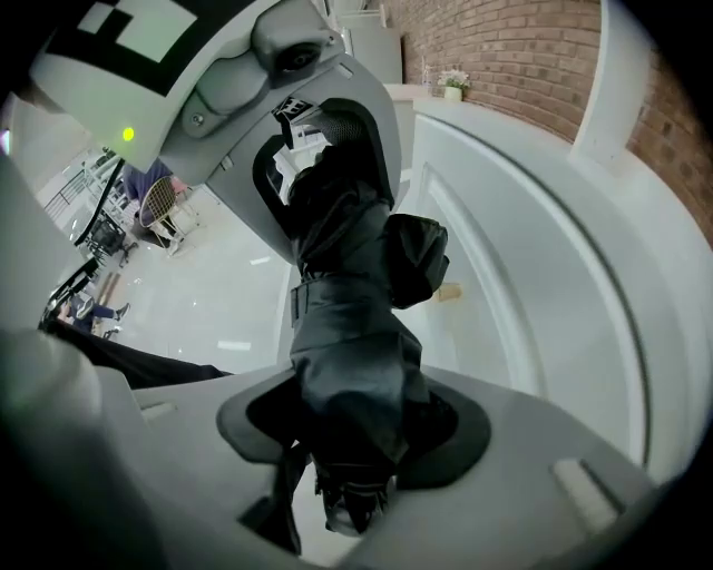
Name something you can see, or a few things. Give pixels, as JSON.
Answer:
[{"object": "brick wall", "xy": [525, 55]}]

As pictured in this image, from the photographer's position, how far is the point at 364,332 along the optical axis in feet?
0.257

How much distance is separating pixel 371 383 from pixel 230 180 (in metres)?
0.118

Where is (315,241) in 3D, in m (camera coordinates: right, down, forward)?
(-0.025, -0.027, 0.108)

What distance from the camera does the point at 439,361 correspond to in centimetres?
32.1

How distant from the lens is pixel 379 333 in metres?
0.078

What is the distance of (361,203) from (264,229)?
2.50 inches

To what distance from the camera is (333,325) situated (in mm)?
83

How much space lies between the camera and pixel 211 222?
1.562 m

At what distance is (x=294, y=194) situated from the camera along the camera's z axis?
108 millimetres

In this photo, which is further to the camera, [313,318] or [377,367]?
[313,318]

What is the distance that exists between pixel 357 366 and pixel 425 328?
0.367 m

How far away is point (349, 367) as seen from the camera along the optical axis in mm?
67

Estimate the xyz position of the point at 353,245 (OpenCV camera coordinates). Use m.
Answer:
(0.000, -0.023, 0.107)

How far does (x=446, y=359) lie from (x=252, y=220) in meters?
0.375

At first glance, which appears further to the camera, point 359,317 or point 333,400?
point 359,317

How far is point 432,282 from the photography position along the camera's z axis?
0.388 ft
